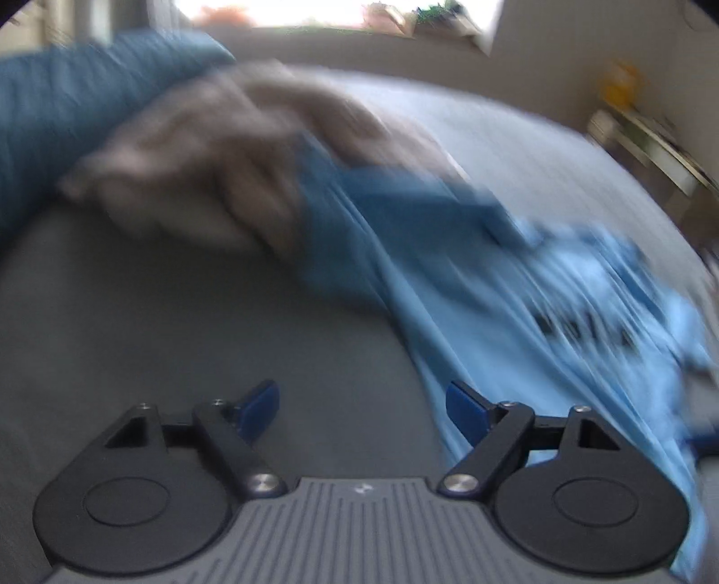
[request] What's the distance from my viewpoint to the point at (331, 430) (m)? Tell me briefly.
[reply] The distance from the camera to the point at (331, 430) is 0.212 metres.
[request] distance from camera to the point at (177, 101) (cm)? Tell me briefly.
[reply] The camera sees the point at (177, 101) at a depth of 28.3 centimetres.
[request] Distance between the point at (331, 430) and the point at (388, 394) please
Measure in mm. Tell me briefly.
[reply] As the crow flies, the point at (331, 430) to the point at (388, 394) is 50 millimetres.
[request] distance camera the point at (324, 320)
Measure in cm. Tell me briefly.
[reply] The camera sees the point at (324, 320) at a depth of 26.6 centimetres.
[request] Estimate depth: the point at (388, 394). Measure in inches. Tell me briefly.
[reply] The point at (388, 394) appears at a camera distance of 9.3 inches.
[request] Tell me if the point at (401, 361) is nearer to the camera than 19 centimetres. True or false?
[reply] False
